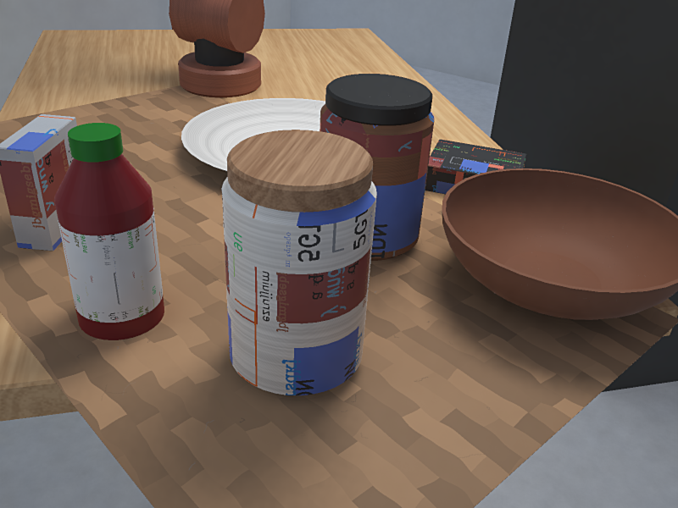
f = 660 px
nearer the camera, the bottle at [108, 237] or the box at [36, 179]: bottle
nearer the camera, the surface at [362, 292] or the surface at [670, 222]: surface at [362, 292]
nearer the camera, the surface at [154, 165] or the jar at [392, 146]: jar at [392, 146]
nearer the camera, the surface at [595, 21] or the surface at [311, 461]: surface at [311, 461]
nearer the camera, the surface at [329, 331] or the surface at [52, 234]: surface at [329, 331]
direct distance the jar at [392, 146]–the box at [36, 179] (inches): 10.5
